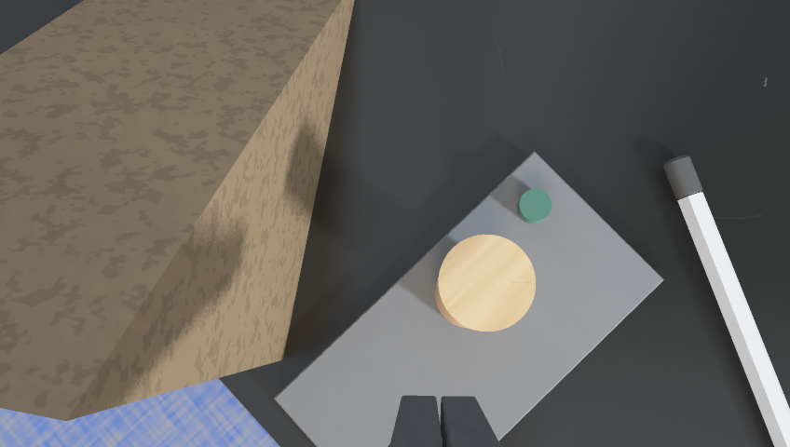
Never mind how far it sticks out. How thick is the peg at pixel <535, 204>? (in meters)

0.01 metres

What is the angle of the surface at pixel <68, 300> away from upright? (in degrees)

44°

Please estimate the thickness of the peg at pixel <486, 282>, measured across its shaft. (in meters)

0.02 metres

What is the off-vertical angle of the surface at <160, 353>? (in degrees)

0°

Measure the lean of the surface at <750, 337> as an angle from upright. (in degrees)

89°

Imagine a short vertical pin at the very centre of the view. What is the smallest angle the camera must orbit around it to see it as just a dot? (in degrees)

8°

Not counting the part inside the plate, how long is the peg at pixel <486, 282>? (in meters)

0.07 metres

